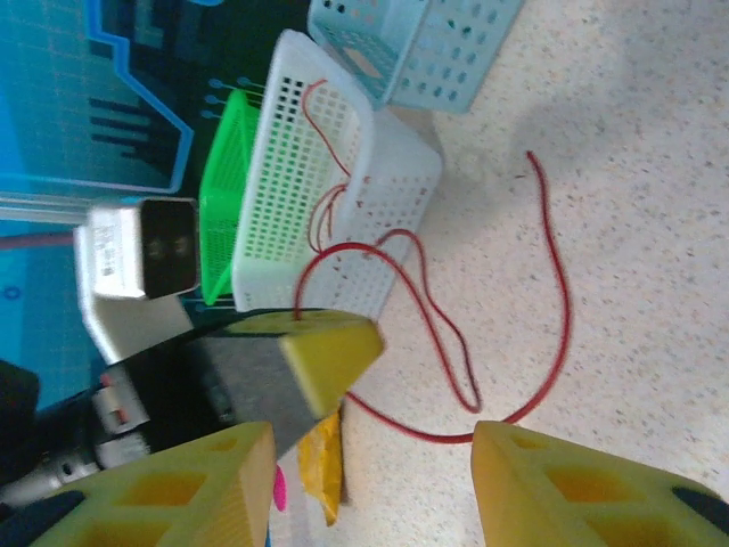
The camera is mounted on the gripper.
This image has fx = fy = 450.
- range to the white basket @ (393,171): 344 millimetres
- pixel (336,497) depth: 530 millimetres
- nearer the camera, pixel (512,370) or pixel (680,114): Pixel (680,114)
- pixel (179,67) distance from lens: 647 millimetres
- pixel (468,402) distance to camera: 364 millimetres
